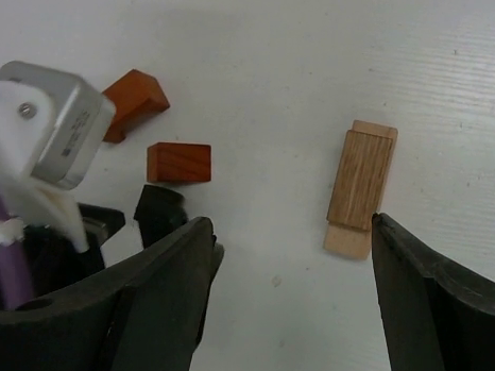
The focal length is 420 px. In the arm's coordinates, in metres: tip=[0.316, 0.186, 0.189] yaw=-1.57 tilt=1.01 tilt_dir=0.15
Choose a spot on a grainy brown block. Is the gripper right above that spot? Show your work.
Grainy brown block: pixel (350, 240)
Spot straight below the gripper: (344, 220)
Gap right in the image ~ 0.001 m
Gap up in the image ~ -0.013 m
Image right, in the arm's axes = (cos(yaw), sin(yaw)) = (cos(-1.57), sin(-1.57)) = (0.001, -1.000)
Image up, in the arm's axes = (-sin(yaw), cos(yaw)) = (1.000, 0.001)
Move = gap right * image right + gap up * image up = 0.001 * (0.001, -1.000) + (-0.013) * (1.000, 0.001) = (-0.013, -0.001) m
New position = tip + move = (0.316, 0.186) + (-0.013, -0.001) = (0.303, 0.185) m
Distance to move = sqrt((-0.013)**2 + (-0.001)**2) = 0.013 m
Lined up (within 0.02 m)? 0.013 < 0.02, so yes
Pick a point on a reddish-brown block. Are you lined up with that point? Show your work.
Reddish-brown block: pixel (172, 161)
Spot straight below the gripper: (344, 220)
Gap right in the image ~ -0.134 m
Gap up in the image ~ 0.046 m
Image right, in the arm's axes = (cos(yaw), sin(yaw)) = (cos(-1.57), sin(-1.57)) = (0.001, -1.000)
Image up, in the arm's axes = (-sin(yaw), cos(yaw)) = (1.000, 0.001)
Move = gap right * image right + gap up * image up = -0.134 * (0.001, -1.000) + 0.046 * (1.000, 0.001) = (0.046, 0.134) m
New position = tip + move = (0.316, 0.186) + (0.046, 0.134) = (0.362, 0.320) m
Distance to move = sqrt(0.046**2 + 0.134**2) = 0.142 m
Lined up (within 0.02 m)? 0.142 >= 0.02, so no
